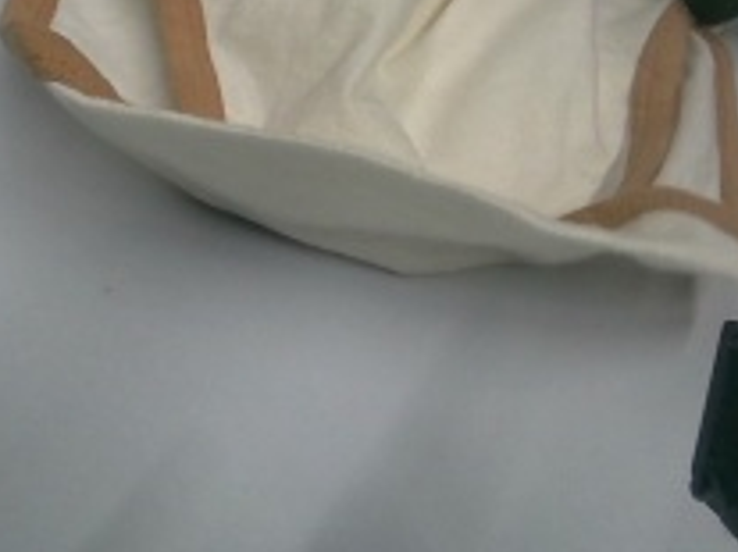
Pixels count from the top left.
Give the depth of point x=23, y=154 relative to the camera. (in centimetres)
Around 16.6 cm.
How far away does point x=190, y=329 sit from the point where this was shot in centimetres?
15.2 cm or so.
From the camera's viewpoint, is point x=83, y=229 closer in than point x=365, y=55? (yes/no)
yes
